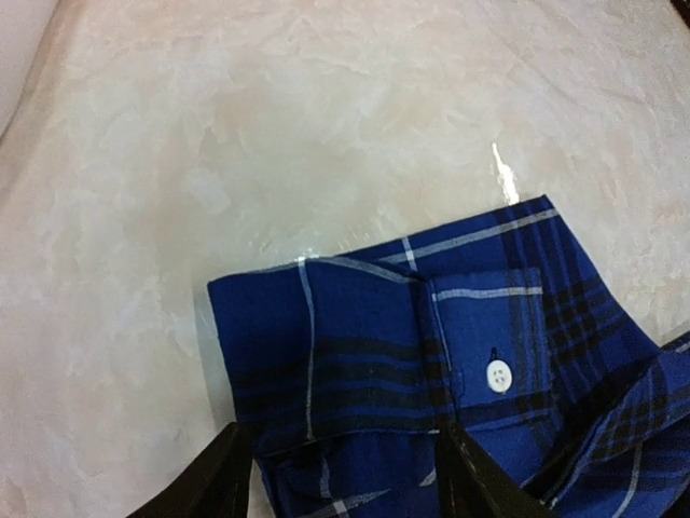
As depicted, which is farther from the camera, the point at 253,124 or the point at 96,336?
the point at 253,124

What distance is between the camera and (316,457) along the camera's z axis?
0.095 metres

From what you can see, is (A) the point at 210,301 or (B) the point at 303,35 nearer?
(A) the point at 210,301

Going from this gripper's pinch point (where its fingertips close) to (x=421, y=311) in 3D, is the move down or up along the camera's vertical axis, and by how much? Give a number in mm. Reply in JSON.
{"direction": "up", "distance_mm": 31}

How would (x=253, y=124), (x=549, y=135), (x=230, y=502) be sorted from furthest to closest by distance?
(x=549, y=135) → (x=253, y=124) → (x=230, y=502)

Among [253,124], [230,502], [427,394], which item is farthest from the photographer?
[253,124]

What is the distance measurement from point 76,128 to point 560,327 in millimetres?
252

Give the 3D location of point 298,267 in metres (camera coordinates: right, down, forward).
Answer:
(-0.017, 0.005, 0.137)

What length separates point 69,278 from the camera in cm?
13.1

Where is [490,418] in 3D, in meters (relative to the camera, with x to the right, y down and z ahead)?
(0.053, 0.059, 0.116)

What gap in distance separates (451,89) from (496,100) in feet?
0.089

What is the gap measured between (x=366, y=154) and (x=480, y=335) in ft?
0.296

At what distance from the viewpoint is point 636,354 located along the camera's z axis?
5.75 inches

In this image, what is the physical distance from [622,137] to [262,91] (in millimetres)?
228

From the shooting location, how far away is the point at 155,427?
0.408 ft

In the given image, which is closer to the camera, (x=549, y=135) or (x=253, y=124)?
(x=253, y=124)

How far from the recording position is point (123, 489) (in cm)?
11.6

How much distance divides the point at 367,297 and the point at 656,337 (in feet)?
0.621

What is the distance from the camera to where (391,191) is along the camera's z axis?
15.7 cm

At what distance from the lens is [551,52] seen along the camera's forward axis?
0.637ft

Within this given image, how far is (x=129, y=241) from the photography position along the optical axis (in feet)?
0.452

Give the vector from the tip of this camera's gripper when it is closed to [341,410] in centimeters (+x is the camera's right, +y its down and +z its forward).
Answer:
(-0.1, -0.8, 0.6)

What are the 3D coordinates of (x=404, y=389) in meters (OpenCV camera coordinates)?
(0.020, 0.043, 0.109)

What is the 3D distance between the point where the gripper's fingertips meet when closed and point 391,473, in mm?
18

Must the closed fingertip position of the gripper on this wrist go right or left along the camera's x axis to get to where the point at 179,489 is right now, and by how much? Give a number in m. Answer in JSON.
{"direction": "left", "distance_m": 0.033}

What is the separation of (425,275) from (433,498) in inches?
3.30

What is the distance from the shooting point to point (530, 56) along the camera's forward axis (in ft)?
0.622
